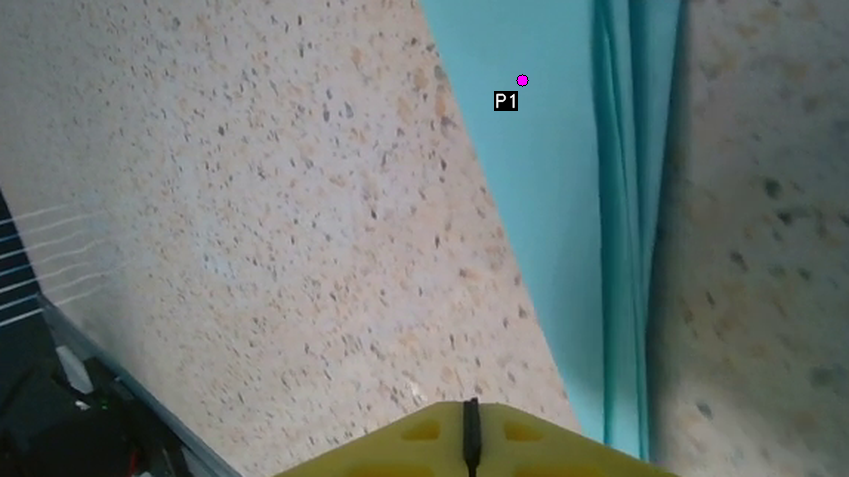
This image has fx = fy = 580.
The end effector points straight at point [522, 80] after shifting 1 centimeter to the right and 5 centimeters up.
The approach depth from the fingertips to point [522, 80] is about 3 centimeters.
